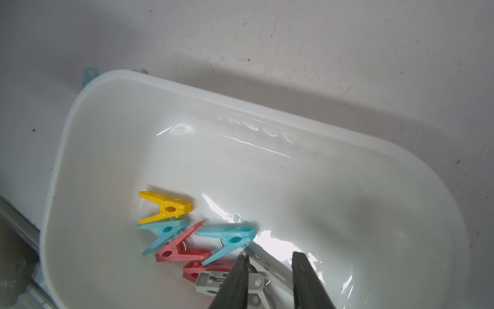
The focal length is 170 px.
If the gripper moves 20 mm in the direction it points, is it still short of the red clothespin seen at (x=174, y=251), or not?
Answer:
Yep
Tell me how much farther the gripper must advance to line up with the light blue clothespin seen at (x=235, y=236). Tell me briefly.
Answer:
Approximately 48 mm.
Do we move right or left to line up with the red clothespin seen at (x=174, y=251)? Tell me briefly.
Answer:
Should be left.
